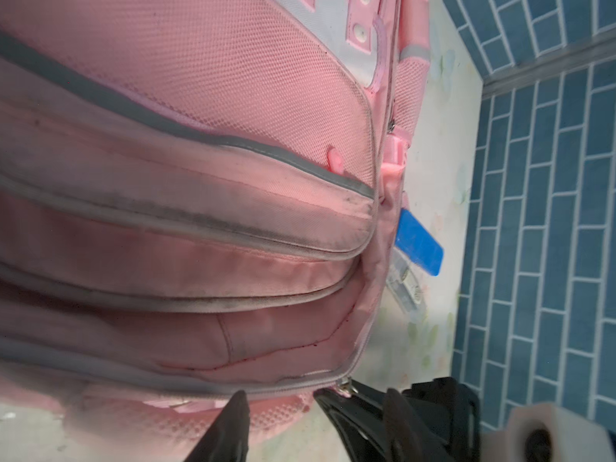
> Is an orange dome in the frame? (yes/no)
no
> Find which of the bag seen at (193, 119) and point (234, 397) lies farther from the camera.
the bag seen at (193, 119)
